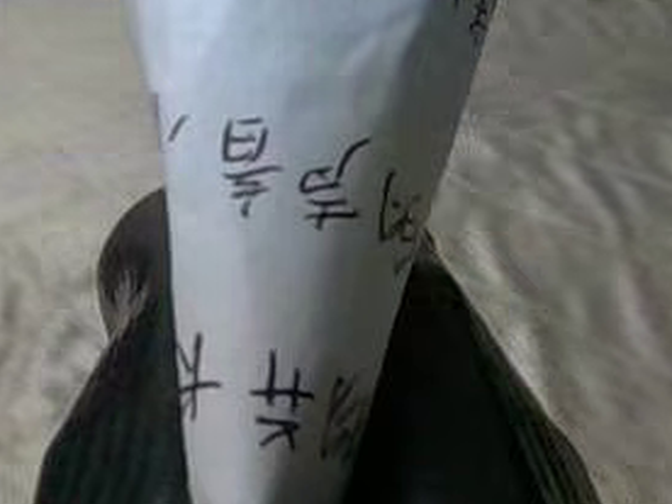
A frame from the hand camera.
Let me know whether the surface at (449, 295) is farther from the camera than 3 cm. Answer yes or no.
yes

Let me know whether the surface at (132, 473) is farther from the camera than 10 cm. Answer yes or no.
no

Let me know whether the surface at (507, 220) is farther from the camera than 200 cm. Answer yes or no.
no

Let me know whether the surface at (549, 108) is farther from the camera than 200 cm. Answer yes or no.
no

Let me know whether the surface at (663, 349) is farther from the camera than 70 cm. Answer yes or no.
no

